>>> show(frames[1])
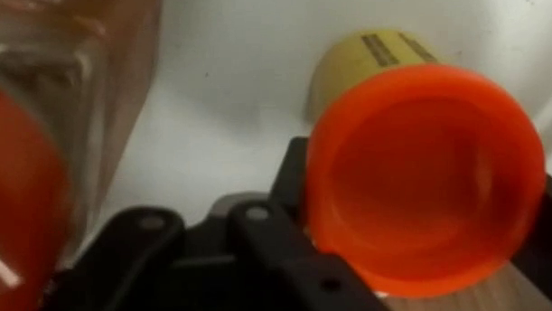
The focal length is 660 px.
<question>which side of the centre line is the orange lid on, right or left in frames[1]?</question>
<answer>right</answer>
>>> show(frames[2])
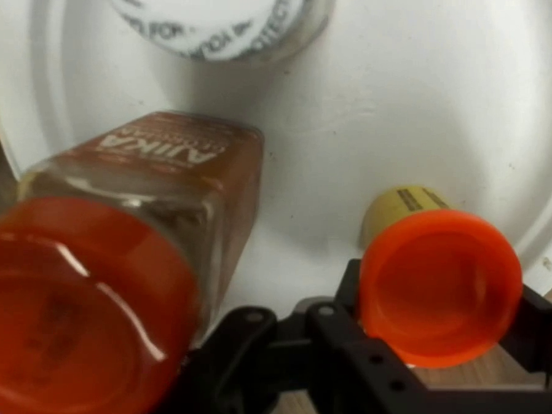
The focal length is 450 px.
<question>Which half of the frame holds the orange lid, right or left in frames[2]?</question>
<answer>right</answer>
